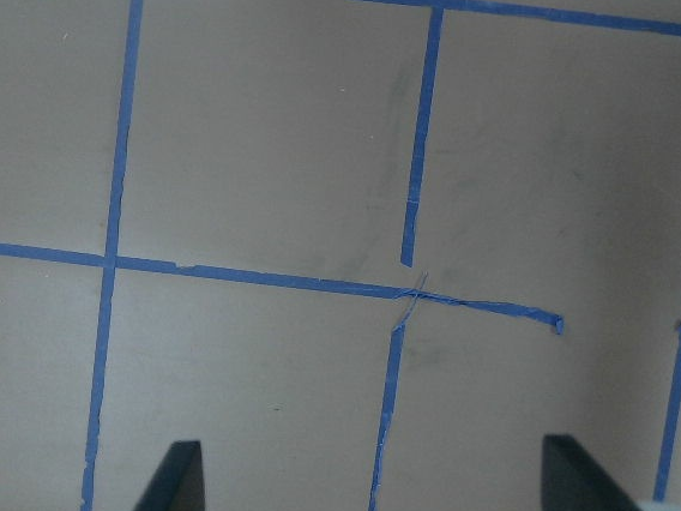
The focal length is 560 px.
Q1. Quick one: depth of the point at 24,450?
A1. I'd estimate 18.6 in.

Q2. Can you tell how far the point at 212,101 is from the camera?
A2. I'd estimate 17.9 in.

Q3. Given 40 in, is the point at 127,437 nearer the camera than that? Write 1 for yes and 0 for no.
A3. 1

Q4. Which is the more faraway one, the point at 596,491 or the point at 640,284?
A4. That's the point at 640,284.

